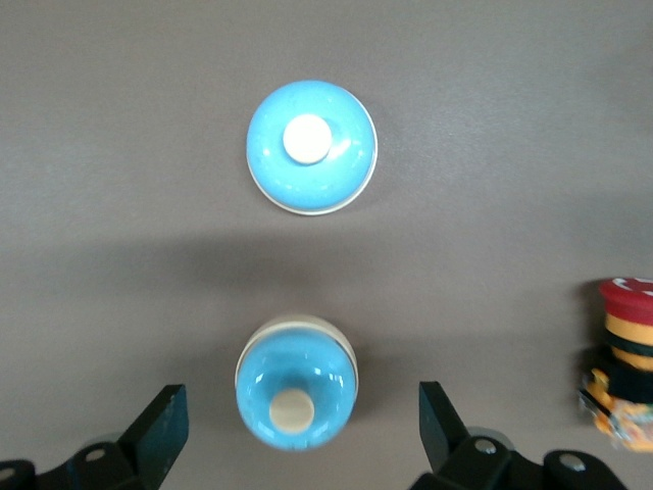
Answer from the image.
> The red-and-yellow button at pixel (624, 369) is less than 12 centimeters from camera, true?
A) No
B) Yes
A
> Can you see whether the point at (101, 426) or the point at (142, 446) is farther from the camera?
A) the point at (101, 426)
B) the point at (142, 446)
A
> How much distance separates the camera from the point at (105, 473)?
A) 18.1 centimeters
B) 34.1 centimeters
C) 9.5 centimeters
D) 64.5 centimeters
C
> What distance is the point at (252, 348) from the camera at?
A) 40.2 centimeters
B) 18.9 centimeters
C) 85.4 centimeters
B
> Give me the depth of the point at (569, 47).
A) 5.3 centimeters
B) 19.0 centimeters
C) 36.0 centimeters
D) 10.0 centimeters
B
